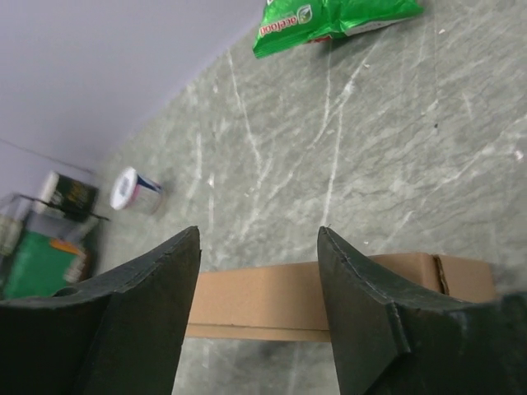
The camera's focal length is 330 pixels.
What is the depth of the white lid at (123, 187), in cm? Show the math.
Physical size ~ 7.3 cm
Edge pixels: (113, 208), (133, 169)
Size in pixels = sqrt((133 - 113)**2 + (208 - 169)**2) = 44 px
Depth = focal length * physical size / size in pixels = 330 * 7.3 / 44 = 54.8 cm
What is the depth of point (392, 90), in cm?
32.3
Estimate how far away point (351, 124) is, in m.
0.34
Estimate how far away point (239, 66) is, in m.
0.55
